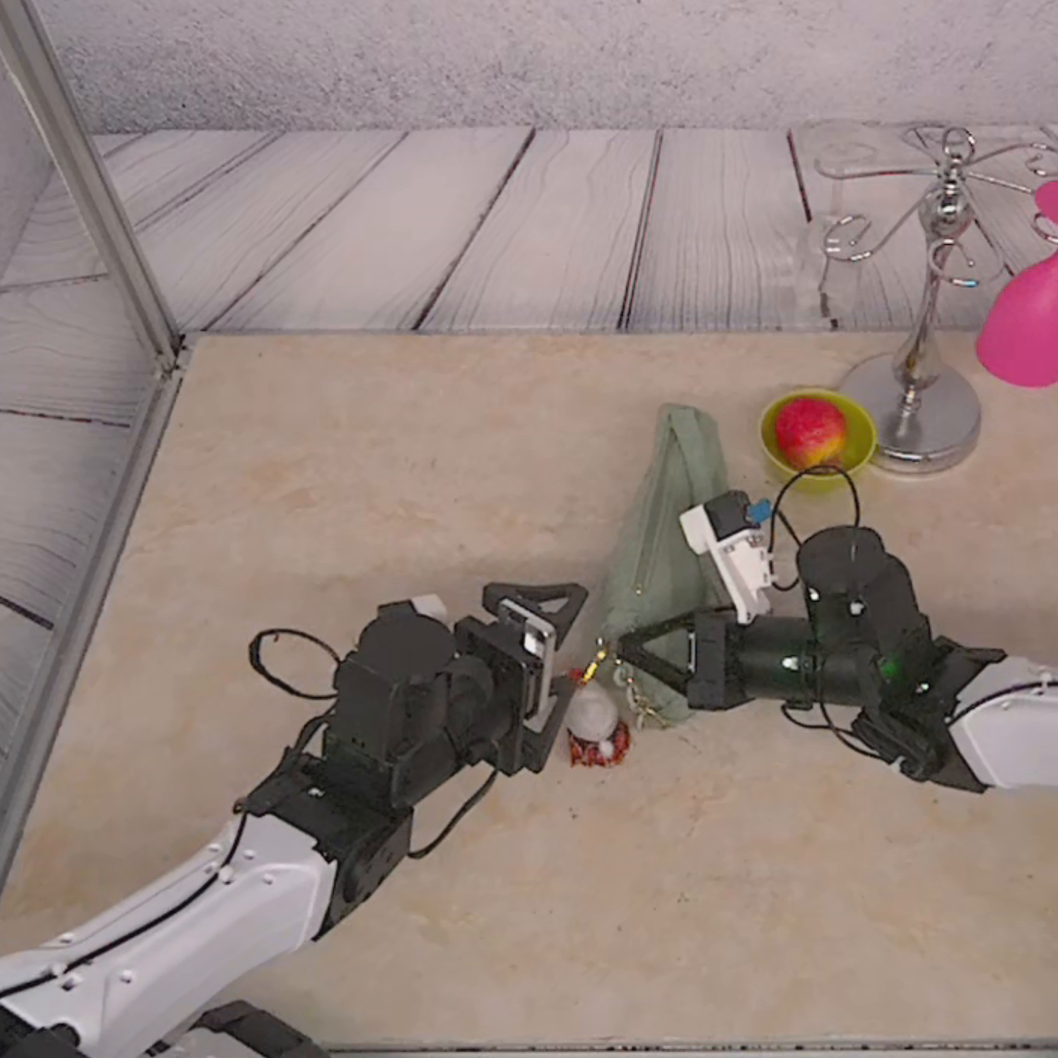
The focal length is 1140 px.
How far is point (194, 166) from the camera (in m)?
1.11
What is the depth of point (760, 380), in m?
1.20
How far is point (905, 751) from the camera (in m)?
0.68
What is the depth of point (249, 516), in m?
1.09
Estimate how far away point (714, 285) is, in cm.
122.6
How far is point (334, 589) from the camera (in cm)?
104.7
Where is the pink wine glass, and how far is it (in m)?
(1028, 333), 0.992 m
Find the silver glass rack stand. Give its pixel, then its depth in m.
(918, 413), 1.148 m
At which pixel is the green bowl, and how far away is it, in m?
(817, 441), 1.068 m
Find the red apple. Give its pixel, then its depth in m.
(813, 435), 1.065 m
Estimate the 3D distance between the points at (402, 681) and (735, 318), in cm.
71.3
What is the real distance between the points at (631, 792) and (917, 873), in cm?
22.8
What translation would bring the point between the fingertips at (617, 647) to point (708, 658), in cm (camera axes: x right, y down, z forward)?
6.3, -0.3, -5.1
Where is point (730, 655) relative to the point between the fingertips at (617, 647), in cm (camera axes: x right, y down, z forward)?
7.7, -0.9, -7.1
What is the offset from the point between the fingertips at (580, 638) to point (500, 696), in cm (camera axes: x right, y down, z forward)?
-4.7, 1.9, -9.8
